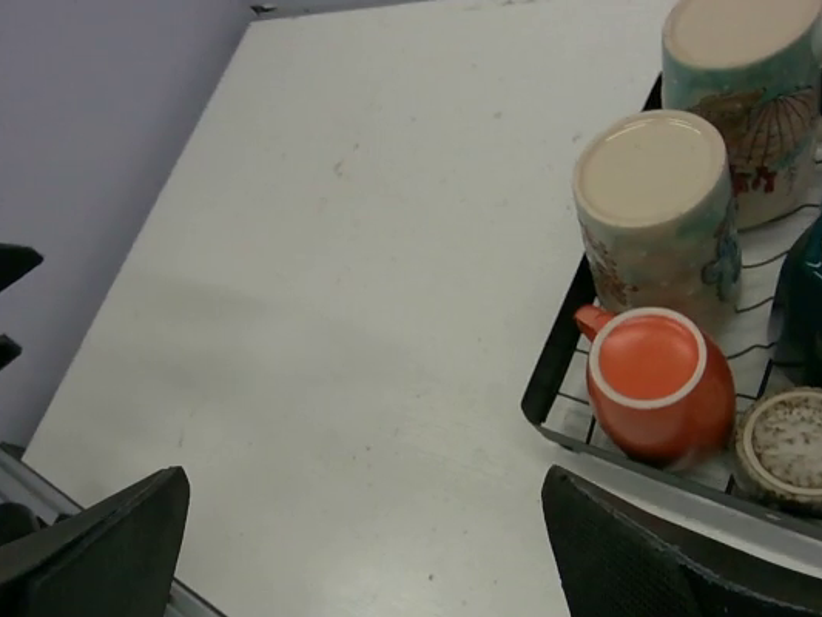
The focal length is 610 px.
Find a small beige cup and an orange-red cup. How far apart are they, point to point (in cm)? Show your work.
Small beige cup: at (798, 448), depth ≈ 32.1 cm
Orange-red cup: at (656, 384), depth ≈ 30.7 cm
Gap in the image plane ≈ 9.0 cm
Depth gap = 32.1 − 30.7 = 1.4 cm
Distance = √(gap in the image plane² + depth gap²) = √(9.0² + 1.4²) = 9.1 cm
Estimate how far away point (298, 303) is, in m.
0.622
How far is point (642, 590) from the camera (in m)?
0.093
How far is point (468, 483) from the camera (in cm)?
47.1
